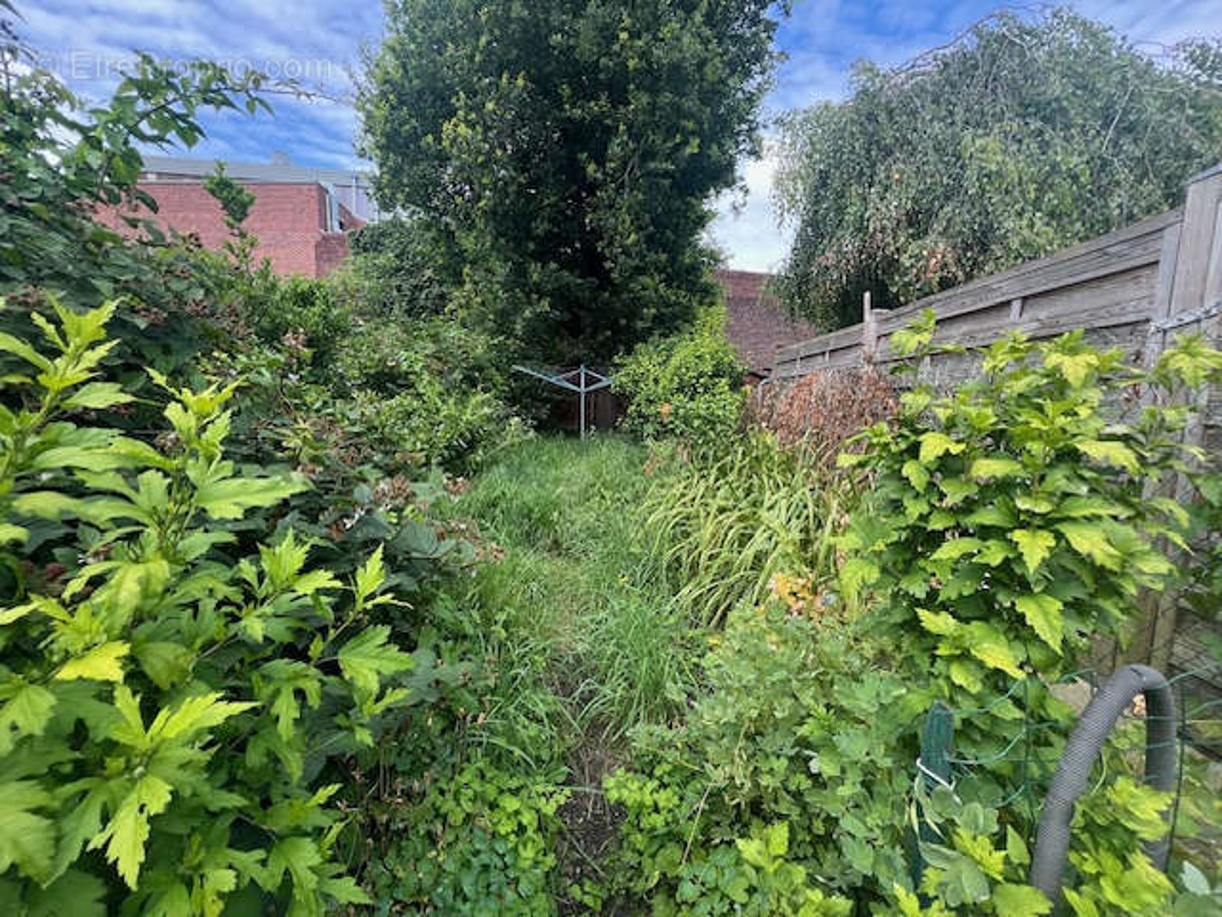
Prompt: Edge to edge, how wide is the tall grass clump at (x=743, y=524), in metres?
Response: Approx. 0.98 meters

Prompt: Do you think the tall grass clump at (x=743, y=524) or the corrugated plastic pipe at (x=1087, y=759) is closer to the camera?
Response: The corrugated plastic pipe

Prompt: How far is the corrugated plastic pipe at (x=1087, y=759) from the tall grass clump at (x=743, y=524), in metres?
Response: Approx. 1.98 meters

